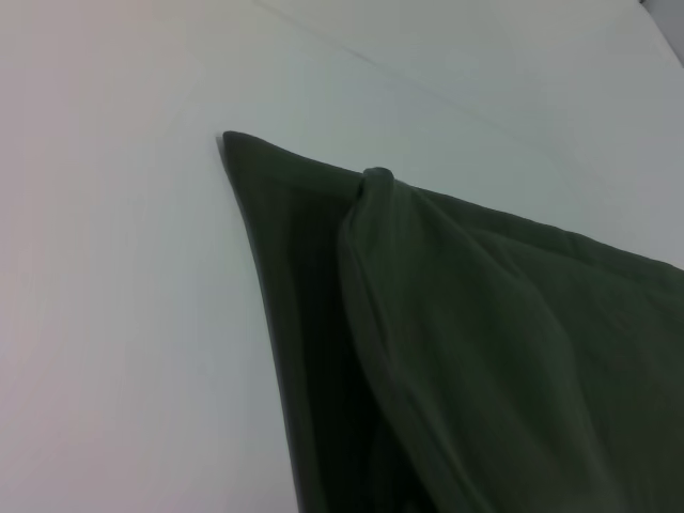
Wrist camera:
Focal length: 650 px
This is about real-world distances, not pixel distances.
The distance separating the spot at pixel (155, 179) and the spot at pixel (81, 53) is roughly 5.9 cm.
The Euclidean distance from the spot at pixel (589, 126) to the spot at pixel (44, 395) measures 53.5 cm.
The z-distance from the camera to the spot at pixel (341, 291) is 26.6 cm.
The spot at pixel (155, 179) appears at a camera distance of 24.5 cm.
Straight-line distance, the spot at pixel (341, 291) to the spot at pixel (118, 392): 10.2 cm.
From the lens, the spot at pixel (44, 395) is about 18.1 cm away.
